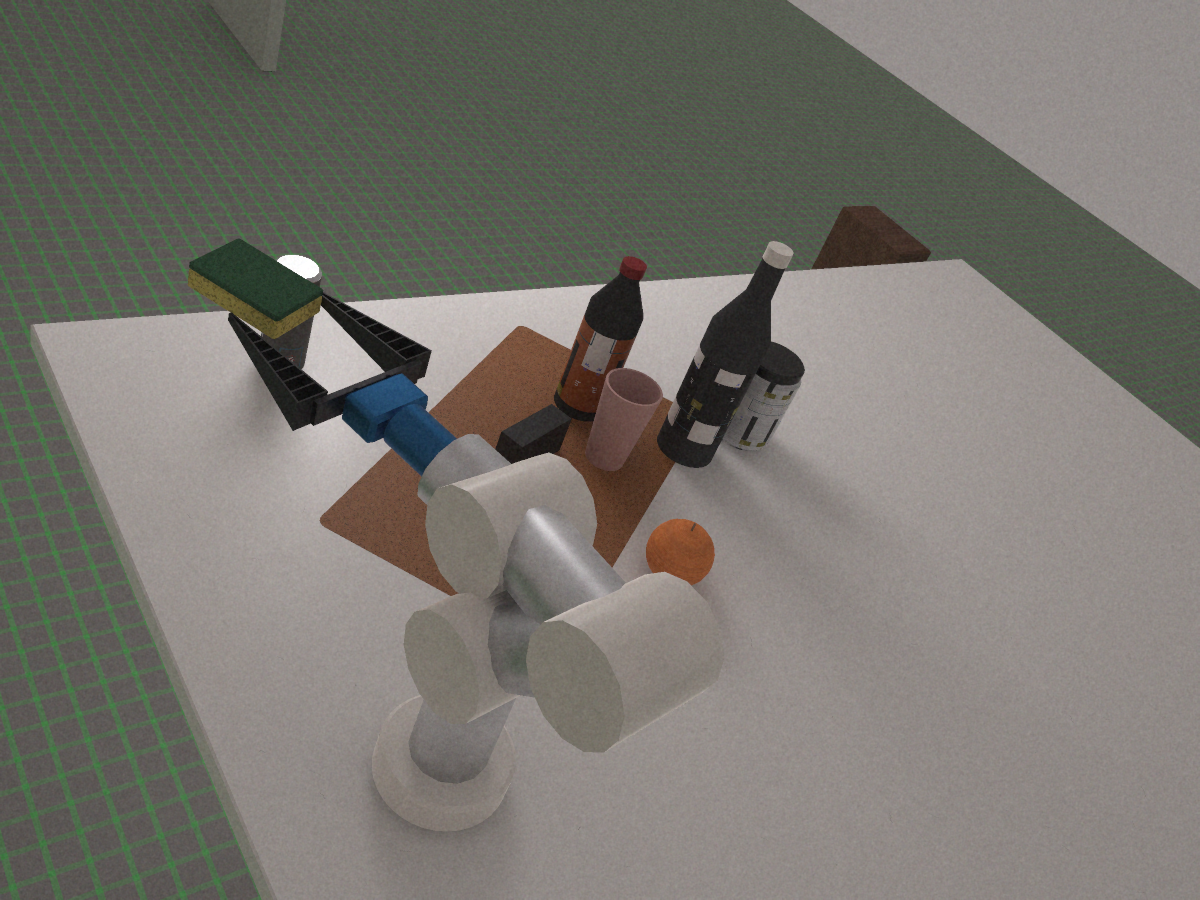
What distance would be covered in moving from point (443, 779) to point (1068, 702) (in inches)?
30.42

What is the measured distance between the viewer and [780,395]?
1.39 m

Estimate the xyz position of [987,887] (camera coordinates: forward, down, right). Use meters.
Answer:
(1.032, 0.410, 0.364)

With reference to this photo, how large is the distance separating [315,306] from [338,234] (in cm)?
212.5

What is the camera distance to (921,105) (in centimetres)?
579.3

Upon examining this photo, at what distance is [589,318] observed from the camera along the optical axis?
1312 mm

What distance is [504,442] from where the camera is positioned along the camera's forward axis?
1.24 m

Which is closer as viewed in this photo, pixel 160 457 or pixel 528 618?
pixel 528 618

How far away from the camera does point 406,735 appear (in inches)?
35.92

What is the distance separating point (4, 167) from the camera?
2725mm

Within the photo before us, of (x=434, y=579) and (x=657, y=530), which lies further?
(x=657, y=530)

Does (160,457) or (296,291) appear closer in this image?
(296,291)

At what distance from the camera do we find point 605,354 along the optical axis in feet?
4.34

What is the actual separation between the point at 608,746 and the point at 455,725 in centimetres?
20.1

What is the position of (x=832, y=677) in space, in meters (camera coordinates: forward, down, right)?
(1.179, 0.244, 0.249)

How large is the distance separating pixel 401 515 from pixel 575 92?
3517 millimetres

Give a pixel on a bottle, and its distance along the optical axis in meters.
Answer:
[602, 341], 1.312 meters

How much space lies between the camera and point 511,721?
3.284 ft
